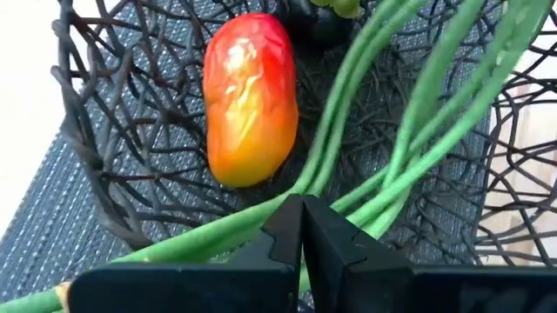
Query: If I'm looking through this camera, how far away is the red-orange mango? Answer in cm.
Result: 15.7
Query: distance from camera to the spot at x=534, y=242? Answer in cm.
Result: 26.3
